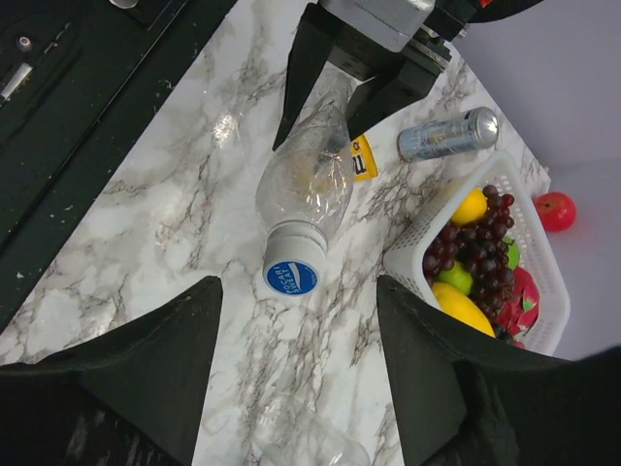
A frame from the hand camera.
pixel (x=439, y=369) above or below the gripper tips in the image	Below
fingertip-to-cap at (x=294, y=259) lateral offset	0.2 cm left
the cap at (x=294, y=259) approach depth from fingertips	2.3 cm
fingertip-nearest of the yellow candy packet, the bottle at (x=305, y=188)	The bottle
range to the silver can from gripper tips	40.4 cm
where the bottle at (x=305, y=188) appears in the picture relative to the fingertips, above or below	Above
